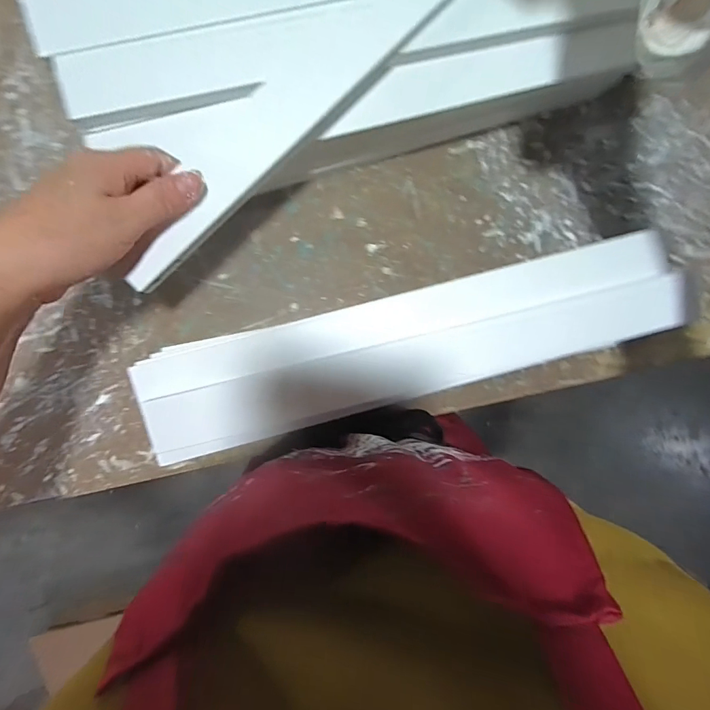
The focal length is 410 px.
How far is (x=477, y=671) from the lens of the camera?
143mm

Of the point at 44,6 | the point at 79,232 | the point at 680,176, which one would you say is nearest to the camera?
the point at 79,232

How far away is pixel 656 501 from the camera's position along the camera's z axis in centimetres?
145.5

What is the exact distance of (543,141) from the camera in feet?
1.308

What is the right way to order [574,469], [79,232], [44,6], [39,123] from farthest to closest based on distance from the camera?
[574,469] → [39,123] → [44,6] → [79,232]

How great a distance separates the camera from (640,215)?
0.412 meters

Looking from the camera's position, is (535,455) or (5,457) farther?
(535,455)

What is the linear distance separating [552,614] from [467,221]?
13.27 inches

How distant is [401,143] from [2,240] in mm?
315

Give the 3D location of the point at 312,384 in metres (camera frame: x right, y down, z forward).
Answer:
(-0.032, 0.023, 0.314)

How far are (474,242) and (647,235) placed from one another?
140 mm

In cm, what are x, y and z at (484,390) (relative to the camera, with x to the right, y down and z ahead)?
(13.2, 3.6, 41.5)

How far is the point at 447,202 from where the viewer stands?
39.5 cm

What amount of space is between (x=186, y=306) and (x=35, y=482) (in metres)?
0.229

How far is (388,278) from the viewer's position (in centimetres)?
39.7

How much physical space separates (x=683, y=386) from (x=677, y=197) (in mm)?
1247

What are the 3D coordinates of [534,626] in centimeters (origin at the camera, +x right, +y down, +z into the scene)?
(6.7, 10.1, 14.9)

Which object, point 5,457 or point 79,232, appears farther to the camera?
point 5,457

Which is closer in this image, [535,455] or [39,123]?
[39,123]

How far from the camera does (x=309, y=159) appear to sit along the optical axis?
363 mm

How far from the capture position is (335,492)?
0.207m

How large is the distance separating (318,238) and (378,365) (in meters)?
0.149

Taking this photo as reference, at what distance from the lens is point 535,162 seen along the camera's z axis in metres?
0.398
